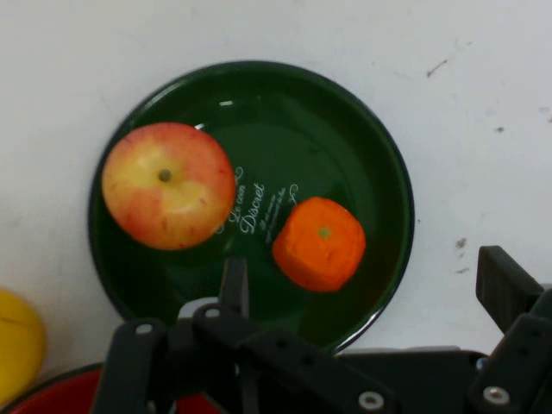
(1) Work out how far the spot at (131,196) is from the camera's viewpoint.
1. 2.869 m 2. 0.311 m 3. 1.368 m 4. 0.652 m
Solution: 2. 0.311 m
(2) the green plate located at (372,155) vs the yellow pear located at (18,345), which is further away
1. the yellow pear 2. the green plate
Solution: 2. the green plate
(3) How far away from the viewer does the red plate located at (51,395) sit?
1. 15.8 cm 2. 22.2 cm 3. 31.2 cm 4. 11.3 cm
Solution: 3. 31.2 cm
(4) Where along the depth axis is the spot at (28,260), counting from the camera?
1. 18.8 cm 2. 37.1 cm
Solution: 2. 37.1 cm
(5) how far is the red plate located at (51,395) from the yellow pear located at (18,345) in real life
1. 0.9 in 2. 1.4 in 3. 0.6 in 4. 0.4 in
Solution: 2. 1.4 in
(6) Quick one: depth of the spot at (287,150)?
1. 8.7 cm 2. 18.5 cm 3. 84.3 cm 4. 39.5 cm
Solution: 4. 39.5 cm
